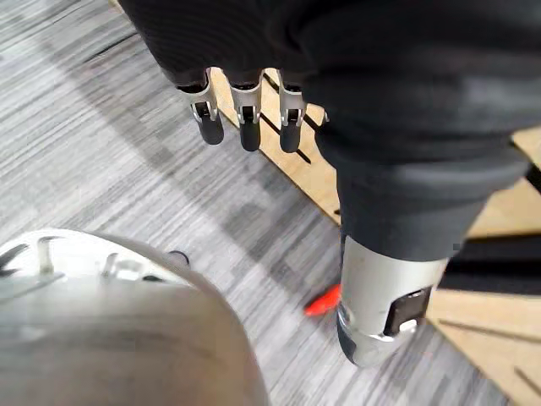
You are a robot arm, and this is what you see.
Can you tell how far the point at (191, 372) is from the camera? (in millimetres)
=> about 108mm
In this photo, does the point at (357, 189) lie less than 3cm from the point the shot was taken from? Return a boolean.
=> false
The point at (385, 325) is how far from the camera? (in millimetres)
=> about 82mm
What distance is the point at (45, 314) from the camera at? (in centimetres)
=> about 12cm
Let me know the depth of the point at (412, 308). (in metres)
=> about 0.08m
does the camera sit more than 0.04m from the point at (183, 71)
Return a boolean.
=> true
